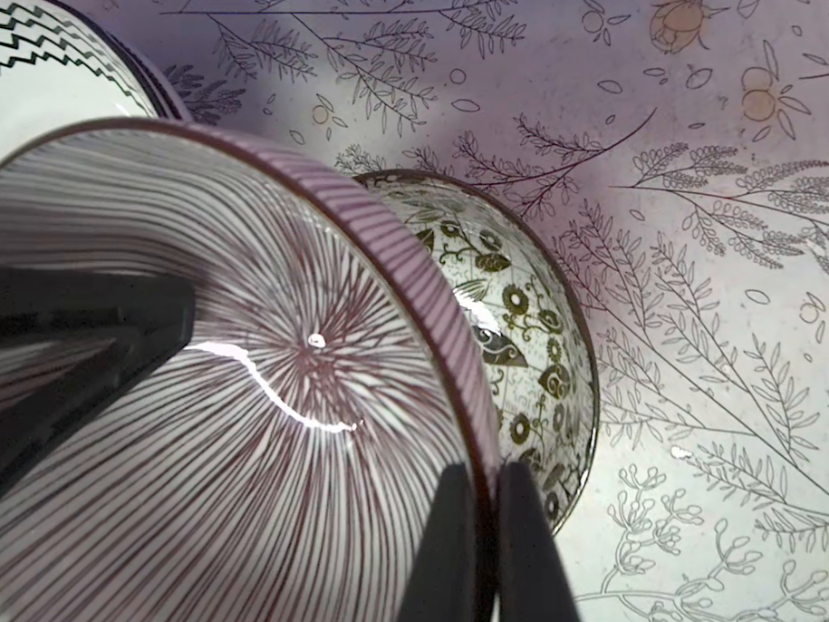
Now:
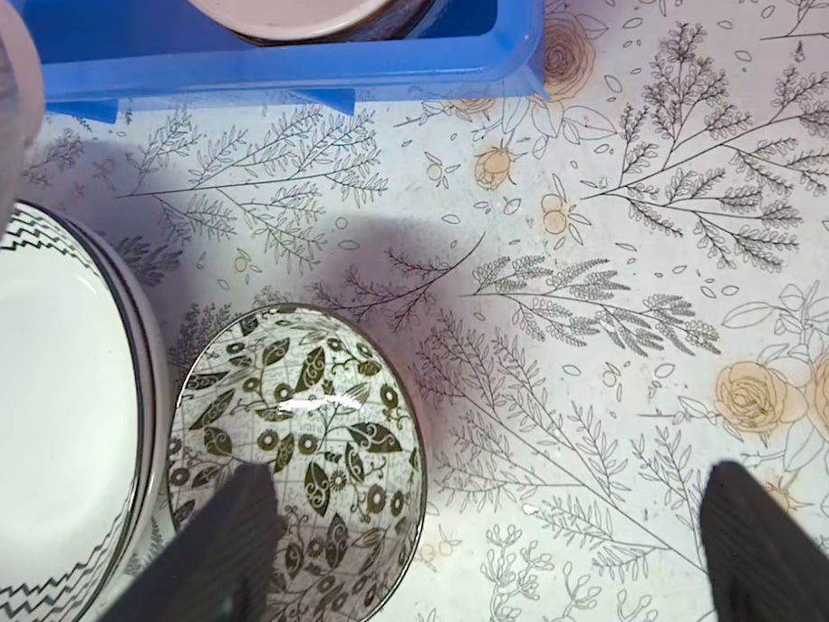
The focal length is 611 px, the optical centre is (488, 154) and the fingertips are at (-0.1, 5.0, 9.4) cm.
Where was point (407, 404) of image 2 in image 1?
[550, 311]
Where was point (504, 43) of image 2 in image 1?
out of view
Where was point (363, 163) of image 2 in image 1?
[494, 1]
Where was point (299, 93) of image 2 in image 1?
out of view
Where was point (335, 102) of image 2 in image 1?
out of view
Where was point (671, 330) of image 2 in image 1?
out of view
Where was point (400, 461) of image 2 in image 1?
[524, 379]
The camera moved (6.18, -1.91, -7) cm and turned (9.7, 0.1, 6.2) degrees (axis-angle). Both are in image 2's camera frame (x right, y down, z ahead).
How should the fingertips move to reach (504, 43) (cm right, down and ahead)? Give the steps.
Same point in image 1: out of view, so can't triangulate
Estimated depth ≈ 19.3 cm
Right of the camera ≈ 0.5 cm
Down from the camera ≈ -3.3 cm
From the fingertips = (right, down, depth) - fingertips = (0.5, -3.3, 19.3) - (-0.1, 5.0, 9.4) = (0.6, -8.3, 9.9) cm
Between the fingers? no
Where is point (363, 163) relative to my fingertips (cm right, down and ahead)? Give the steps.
Same point in image 1: (494, 1)
Lens distortion: small
Corrected for the turn = (494, 1) rotated by (-9.7, -0.1, -6.2) degrees = (482, 108)
Parallax in x = 482 - 363 = 119 px
Pixels from centre = 482 - 488 = -6 px
Depth = (focal length × move right - pixels from centre × move ahead) / parallax = (611 × 6.18 - (-6) × (-7)) / 119 = (3775.98 - 42) / 119 = 3733.98 / 119 = 31.4 cm
Right of the camera = (x - centre x) × depth / focal length = (363 - 488) × 31.4 / 611 = -6.4 cm
Down from the camera = (y - centre y) × depth / focal length = (163 - 154) × 31.4 / 611 = 0.5 cm
From the fingertips = (right, down, depth) - fingertips = (-6.4, 0.5, 31.4) - (-0.1, 5.0, 9.4) = (-6.3, -4.5, 22.0) cm
Between the fingers? no
